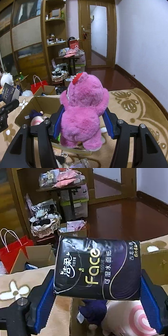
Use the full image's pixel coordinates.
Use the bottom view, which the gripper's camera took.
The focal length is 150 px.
<question>Can you tell how far the dark blue plush at (94,311) is from the camera?</question>
<answer>8.1 in</answer>
<question>Tell me the distance from the viewpoint to the black tissue pack at (98,268).</question>
<answer>4.0 in</answer>
<question>Any idea how wide the black tissue pack at (98,268) is?</question>
<answer>2.4 in</answer>
<question>What's the spatial distance between the dark blue plush at (94,311) and the open cardboard box at (166,259)?</question>
<answer>6.5 in</answer>
